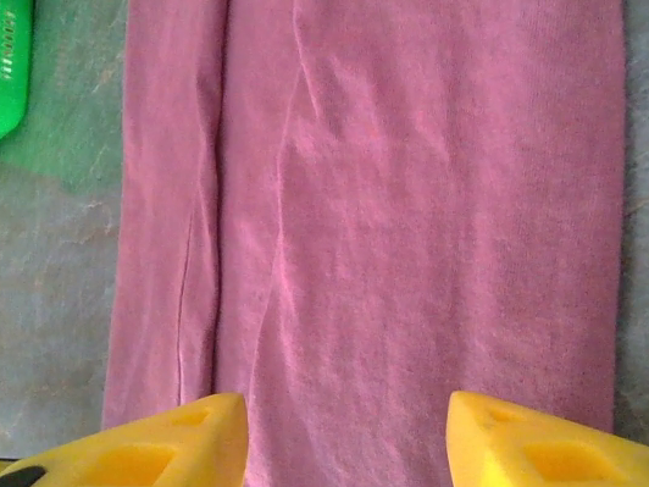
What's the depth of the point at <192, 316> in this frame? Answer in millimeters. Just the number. 199
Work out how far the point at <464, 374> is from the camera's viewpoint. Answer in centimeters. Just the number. 11.5
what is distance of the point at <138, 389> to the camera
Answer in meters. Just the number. 0.236
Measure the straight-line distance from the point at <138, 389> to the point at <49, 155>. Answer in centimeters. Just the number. 24.9
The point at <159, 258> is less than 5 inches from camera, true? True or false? False.
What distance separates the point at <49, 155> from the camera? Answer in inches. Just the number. 15.4
